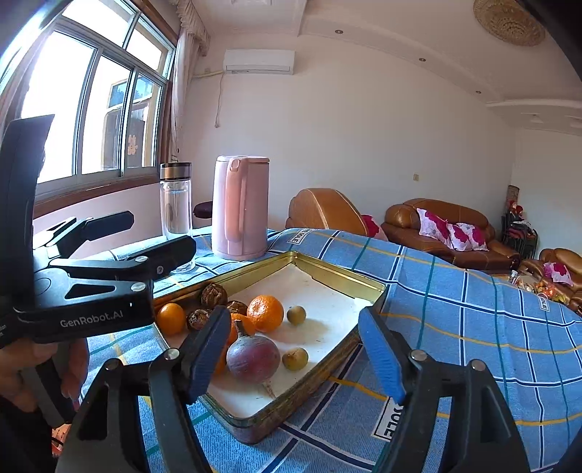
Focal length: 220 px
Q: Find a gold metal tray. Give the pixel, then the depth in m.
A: [320, 264], 0.40 meters
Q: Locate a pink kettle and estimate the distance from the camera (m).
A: [242, 207], 0.42 meters
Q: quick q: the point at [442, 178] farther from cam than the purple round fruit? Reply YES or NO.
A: YES
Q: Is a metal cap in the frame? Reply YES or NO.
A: YES
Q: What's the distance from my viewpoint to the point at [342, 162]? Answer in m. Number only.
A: 2.42
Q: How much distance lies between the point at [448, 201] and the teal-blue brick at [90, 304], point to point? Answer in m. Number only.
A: no teal-blue brick visible
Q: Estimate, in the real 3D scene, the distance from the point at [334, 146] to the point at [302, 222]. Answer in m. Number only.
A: 1.22
